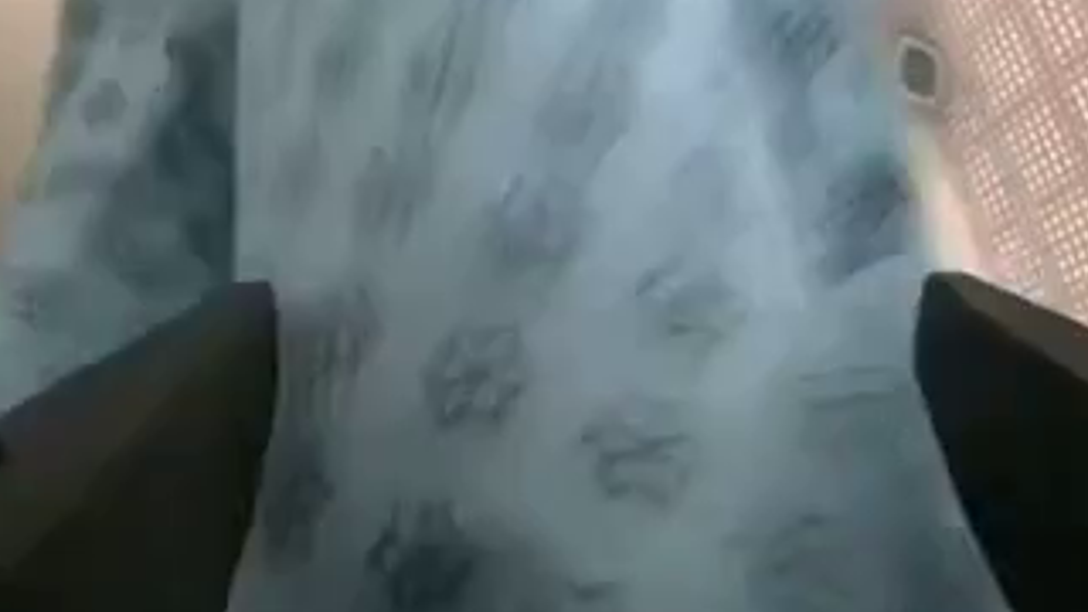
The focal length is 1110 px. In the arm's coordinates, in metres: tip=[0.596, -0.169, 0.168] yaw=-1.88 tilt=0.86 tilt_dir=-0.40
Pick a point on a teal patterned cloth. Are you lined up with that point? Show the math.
Teal patterned cloth: at (494, 195)
Going straight down, the gripper lands at: (630, 347)
Gap right in the image ≈ -0.014 m
Gap up in the image ≈ 0.011 m
Image right, in the arm's axes = (cos(yaw), sin(yaw)) = (cos(-1.88), sin(-1.88)) = (-0.304, -0.953)
Image up, in the arm's axes = (-sin(yaw), cos(yaw)) = (0.953, -0.304)
Move = gap right · image right + gap up · image up = -0.014 · (-0.304, -0.953) + 0.011 · (0.953, -0.304) = (0.015, 0.010) m
Target = tip + move = (0.596, -0.169) + (0.015, 0.010) = (0.611, -0.159) m
Distance to move = √(0.015² + 0.010²) = 0.018 m
Lined up (within 0.02 m)? 0.018 < 0.02, so yes
